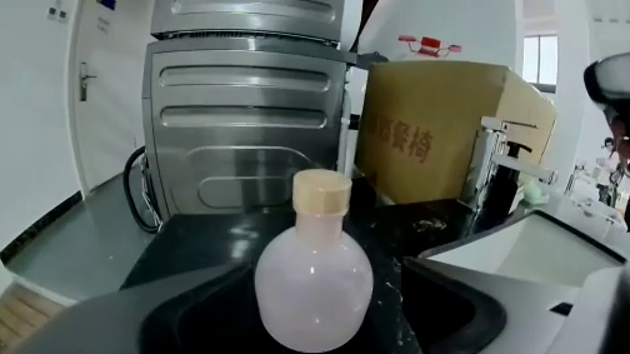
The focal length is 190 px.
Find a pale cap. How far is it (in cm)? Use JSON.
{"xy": [321, 192], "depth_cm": 9.6}
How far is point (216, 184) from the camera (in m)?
0.437
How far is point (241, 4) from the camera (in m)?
0.321
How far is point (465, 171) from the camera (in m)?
0.359
